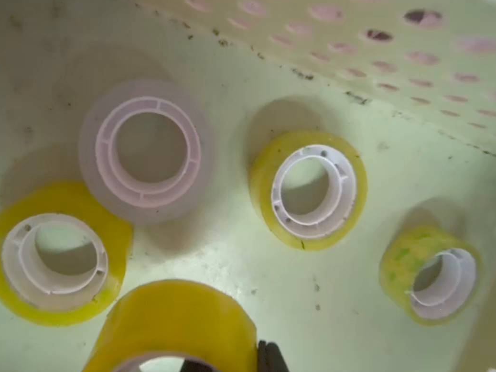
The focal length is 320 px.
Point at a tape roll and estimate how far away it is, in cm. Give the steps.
Location: (61, 297)
Opposite edges: (10, 309), (100, 205)
Apparent span = √((100 - 10)² + (309 - 205)²) = 138 px
True span ≈ 4.7 cm
Depth = focal length × true span / apparent span = 320 × 4.7 / 138 = 10.9 cm
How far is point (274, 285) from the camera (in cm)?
14.9
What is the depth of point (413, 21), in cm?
7.1
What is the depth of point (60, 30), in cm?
10.8
